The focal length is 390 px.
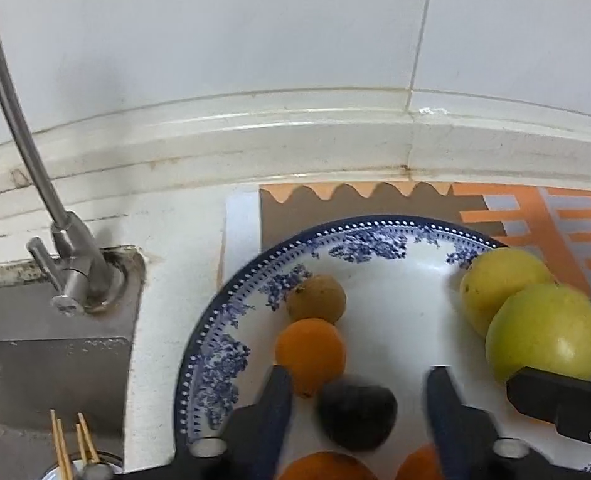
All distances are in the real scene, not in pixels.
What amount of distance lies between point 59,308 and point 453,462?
0.206 m

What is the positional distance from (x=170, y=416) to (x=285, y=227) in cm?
12.8

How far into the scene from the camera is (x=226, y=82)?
0.793 feet

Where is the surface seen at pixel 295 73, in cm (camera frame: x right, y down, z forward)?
(-0.3, -11.1, 24.0)

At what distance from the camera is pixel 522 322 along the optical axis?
0.389 feet

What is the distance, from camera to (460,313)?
0.618 feet

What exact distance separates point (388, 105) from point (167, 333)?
0.207 meters

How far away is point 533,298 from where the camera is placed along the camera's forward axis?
4.78 inches

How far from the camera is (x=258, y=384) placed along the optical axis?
166 millimetres

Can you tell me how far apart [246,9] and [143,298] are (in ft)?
0.596

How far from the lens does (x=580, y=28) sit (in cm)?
20.0

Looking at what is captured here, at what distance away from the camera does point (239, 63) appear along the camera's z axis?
23.3 centimetres

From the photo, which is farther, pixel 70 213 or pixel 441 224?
pixel 441 224

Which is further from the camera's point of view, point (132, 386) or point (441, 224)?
point (441, 224)

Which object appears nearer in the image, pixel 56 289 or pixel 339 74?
pixel 56 289

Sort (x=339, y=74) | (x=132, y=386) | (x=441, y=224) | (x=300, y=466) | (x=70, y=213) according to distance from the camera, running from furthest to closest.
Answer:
1. (x=339, y=74)
2. (x=441, y=224)
3. (x=70, y=213)
4. (x=132, y=386)
5. (x=300, y=466)

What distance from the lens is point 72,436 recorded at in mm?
167

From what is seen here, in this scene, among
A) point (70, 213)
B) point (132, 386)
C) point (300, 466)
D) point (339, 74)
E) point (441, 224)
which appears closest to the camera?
point (300, 466)

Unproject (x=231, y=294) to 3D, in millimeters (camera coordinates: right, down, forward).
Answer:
(-33, 27, 192)

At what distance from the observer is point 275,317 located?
0.620ft

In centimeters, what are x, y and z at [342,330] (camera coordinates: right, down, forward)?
(2.3, 4.5, 18.8)

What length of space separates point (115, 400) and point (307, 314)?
11.8 cm

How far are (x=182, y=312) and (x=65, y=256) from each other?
8.0 centimetres
